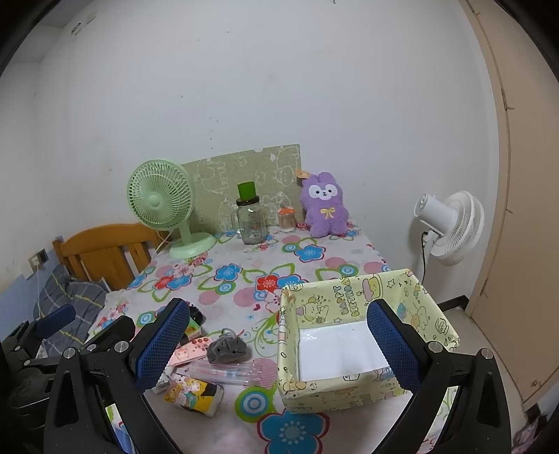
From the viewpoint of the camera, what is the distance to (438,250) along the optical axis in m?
0.61

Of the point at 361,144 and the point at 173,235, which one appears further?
the point at 173,235

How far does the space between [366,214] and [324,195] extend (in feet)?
0.77

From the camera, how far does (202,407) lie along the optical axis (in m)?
0.19

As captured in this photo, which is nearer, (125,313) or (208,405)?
(208,405)

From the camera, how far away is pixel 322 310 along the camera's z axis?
0.30 metres

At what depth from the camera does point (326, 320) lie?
0.31 metres

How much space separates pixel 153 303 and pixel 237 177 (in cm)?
49.0

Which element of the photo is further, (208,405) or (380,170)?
(380,170)

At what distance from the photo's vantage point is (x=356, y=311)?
29.8 cm

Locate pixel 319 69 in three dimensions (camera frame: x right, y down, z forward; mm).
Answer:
(142, -576, 551)

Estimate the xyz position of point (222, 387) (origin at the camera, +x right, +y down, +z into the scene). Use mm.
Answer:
(-78, 209, 245)

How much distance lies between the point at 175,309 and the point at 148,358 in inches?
1.27

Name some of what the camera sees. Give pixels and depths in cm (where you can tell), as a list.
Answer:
- grey scrunchie [228, 349]: 26.4 cm
- white floor fan [451, 227]: 56.6 cm
- glass jar [250, 220]
- yellow cartoon-print box [367, 341]: 27.8 cm
- clear pencil case [227, 372]
- purple plush [325, 206]: 62.9 cm

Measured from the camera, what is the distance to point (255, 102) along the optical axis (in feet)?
2.00

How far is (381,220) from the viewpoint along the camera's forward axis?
77.5cm

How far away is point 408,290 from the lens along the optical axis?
0.26 metres

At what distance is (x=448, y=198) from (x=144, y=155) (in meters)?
1.18
